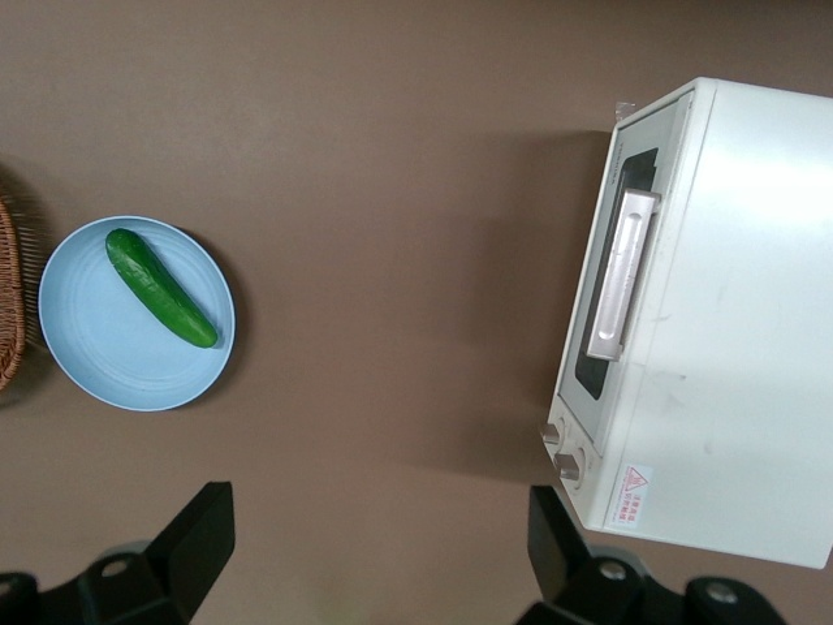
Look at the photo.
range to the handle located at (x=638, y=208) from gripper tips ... 311 mm
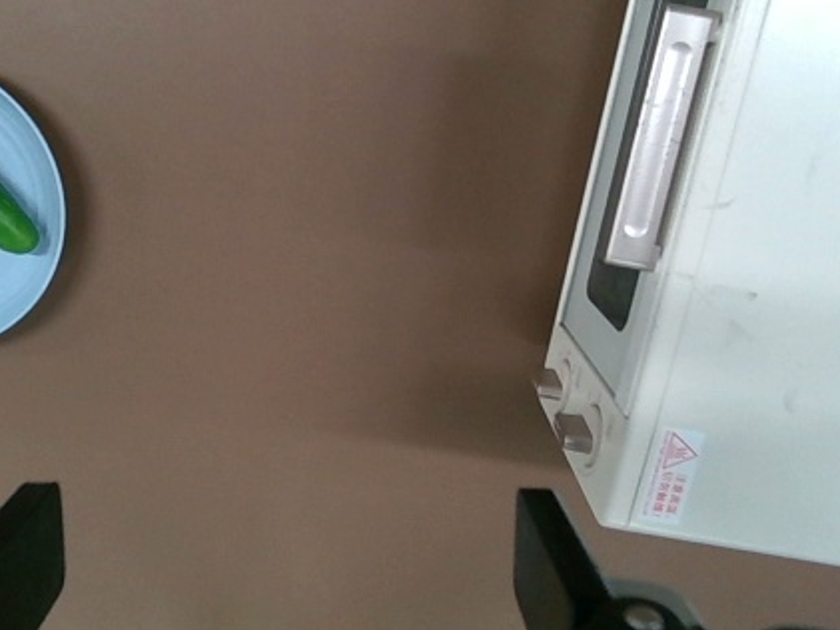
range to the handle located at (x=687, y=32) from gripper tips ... 315 mm
